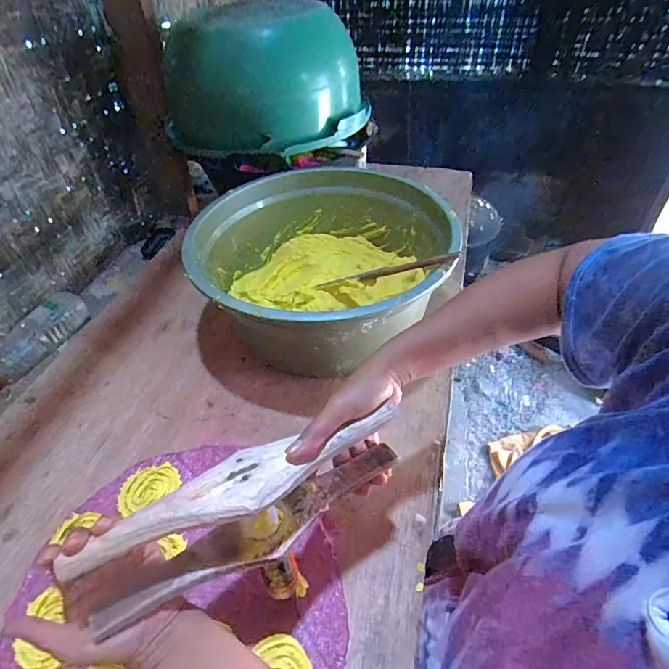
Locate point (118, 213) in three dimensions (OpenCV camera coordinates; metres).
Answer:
(-0.540, -0.302, 1.084)

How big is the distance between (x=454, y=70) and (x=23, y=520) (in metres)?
2.379

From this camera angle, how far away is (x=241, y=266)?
845 mm

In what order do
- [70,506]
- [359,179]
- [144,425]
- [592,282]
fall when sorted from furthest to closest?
1. [359,179]
2. [144,425]
3. [70,506]
4. [592,282]

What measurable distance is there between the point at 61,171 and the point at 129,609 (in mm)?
907

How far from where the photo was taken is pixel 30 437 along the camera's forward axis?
2.044 feet

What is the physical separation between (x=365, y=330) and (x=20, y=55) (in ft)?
2.704

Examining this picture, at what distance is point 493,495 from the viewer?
0.346 metres

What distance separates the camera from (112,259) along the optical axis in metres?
1.072

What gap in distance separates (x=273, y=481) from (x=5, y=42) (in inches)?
36.19

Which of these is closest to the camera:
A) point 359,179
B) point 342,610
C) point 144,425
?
point 342,610

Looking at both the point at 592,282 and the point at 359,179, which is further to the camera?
the point at 359,179

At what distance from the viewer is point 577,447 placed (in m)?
0.308

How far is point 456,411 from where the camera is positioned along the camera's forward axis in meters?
1.765

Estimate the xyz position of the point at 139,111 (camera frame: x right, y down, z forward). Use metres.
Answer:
(-0.483, -0.553, 1.073)

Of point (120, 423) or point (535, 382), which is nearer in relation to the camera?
point (120, 423)

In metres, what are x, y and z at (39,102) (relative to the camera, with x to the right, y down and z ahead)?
(-0.578, -0.455, 0.849)

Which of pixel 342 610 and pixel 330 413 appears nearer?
pixel 330 413

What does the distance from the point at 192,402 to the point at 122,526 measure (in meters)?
0.336

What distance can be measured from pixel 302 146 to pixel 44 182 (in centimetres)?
53.7

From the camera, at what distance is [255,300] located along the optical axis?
0.719 meters

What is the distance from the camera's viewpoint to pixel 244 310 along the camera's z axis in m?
0.563

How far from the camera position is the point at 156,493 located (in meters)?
0.551
